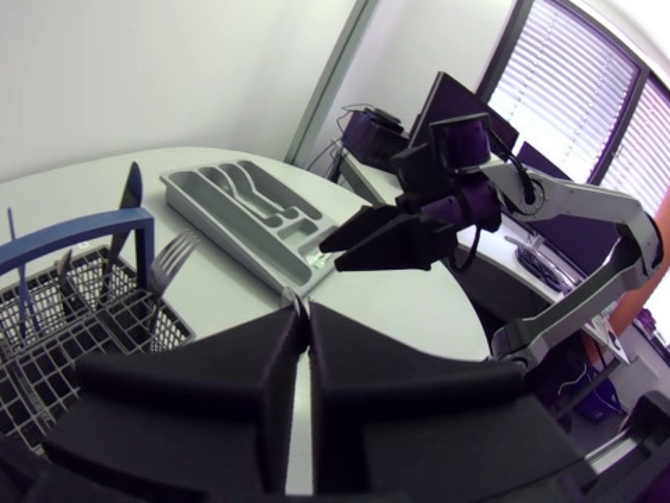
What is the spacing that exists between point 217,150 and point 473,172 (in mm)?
784

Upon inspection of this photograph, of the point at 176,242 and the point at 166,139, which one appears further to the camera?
the point at 166,139

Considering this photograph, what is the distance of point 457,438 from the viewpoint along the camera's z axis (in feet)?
0.121

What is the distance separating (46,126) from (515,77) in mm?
2686

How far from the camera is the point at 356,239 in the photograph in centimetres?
35.6

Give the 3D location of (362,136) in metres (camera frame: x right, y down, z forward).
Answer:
(0.133, -0.533, 1.401)

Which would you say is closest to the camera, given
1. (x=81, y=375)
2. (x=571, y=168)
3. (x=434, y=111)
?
(x=81, y=375)

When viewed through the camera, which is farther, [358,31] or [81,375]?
[358,31]

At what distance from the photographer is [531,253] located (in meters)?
1.565

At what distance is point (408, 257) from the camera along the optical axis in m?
0.279

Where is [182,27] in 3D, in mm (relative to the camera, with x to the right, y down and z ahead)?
(-357, -533, 549)

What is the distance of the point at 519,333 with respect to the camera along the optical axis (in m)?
0.406

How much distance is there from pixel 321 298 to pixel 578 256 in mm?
1753

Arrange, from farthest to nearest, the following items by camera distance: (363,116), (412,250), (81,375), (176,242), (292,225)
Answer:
(363,116) → (292,225) → (412,250) → (176,242) → (81,375)

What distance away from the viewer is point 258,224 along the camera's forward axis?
573 millimetres

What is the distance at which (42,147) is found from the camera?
414 millimetres

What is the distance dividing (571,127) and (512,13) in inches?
39.09

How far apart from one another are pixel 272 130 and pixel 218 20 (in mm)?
619

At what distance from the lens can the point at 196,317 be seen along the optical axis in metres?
0.405

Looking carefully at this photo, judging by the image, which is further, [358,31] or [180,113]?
[358,31]

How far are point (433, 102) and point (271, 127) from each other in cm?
68.1

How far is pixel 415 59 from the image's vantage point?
1856 mm

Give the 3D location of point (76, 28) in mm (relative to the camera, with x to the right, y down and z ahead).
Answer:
(-476, -409, 323)
